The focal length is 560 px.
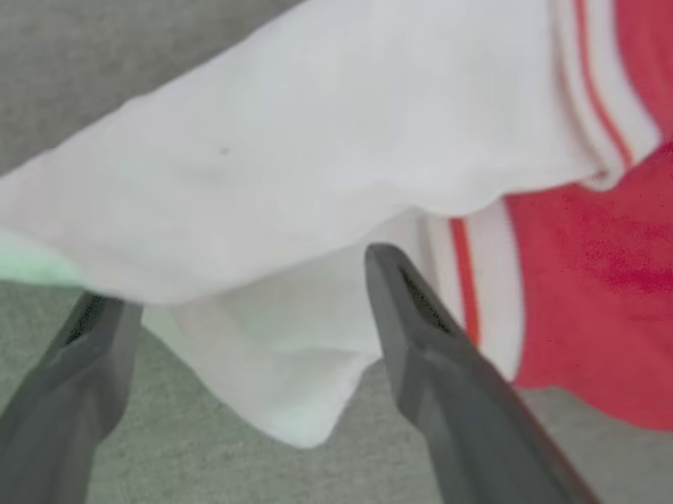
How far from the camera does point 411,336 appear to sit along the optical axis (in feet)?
0.274

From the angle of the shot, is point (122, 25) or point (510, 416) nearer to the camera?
point (510, 416)

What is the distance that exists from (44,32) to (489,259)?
0.350 ft

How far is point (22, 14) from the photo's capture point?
106mm

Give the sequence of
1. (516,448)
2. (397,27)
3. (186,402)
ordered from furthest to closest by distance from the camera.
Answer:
(186,402)
(397,27)
(516,448)

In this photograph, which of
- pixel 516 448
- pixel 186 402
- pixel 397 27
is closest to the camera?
pixel 516 448

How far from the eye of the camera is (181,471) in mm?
140

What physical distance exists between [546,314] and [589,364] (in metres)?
0.019

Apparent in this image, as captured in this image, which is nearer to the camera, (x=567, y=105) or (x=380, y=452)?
(x=567, y=105)

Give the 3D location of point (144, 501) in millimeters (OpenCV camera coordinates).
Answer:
(-48, 61, 140)

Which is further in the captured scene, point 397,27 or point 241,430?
point 241,430

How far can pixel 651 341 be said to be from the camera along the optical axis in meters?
0.140

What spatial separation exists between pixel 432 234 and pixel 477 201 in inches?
0.54

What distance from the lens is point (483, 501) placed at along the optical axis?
0.225 feet

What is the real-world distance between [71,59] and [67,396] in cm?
7.5

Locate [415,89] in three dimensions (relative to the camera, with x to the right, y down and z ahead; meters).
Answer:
(0.013, -0.028, 0.096)

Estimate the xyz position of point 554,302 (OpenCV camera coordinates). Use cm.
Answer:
(4.7, 1.1, 13.1)

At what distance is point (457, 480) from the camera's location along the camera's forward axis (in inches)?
2.86

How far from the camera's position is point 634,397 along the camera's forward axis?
145 mm

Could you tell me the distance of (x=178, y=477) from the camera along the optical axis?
0.140m

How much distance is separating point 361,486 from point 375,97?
0.338 ft

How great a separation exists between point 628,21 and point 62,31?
112mm

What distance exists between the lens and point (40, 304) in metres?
0.121
